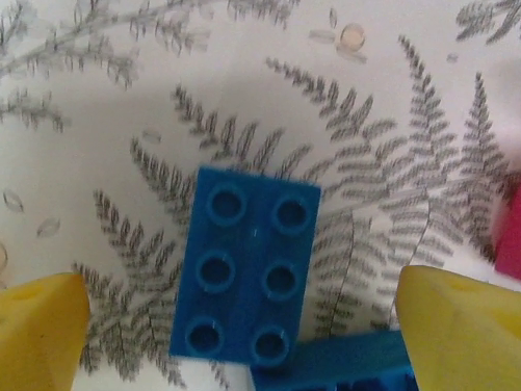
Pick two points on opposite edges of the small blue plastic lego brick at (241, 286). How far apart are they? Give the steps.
Physical span ≈ 4.6 cm
Endpoints: (229, 361), (261, 176)
Span in the image = √((261 - 229)² + (361 - 176)²) = 188 px
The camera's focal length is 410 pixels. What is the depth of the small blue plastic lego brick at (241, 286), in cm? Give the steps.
Distance from the camera = focal length × physical span / span in the image = 410 × 4.6 / 188 = 10.0 cm
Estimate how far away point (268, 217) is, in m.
0.10
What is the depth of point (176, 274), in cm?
11.8
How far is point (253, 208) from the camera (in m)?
0.10
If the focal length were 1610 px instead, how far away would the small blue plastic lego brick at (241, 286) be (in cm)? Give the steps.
Distance from the camera = focal length × physical span / span in the image = 1610 × 4.6 / 188 = 39.4 cm
